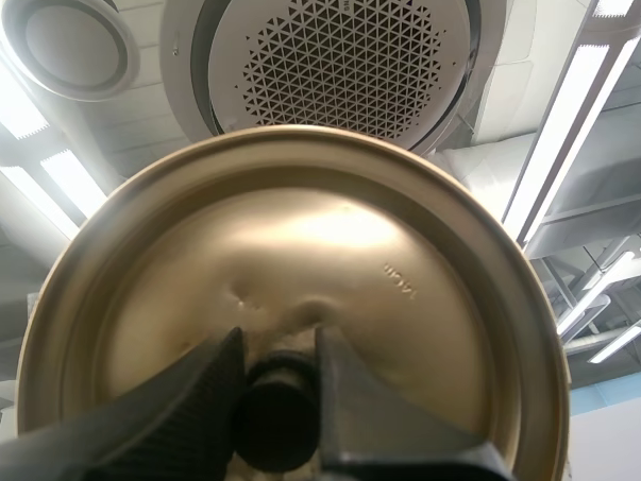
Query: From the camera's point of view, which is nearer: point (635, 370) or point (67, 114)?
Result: point (67, 114)
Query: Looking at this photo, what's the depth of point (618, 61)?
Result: 1.103 m
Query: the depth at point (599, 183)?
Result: 1.675 m
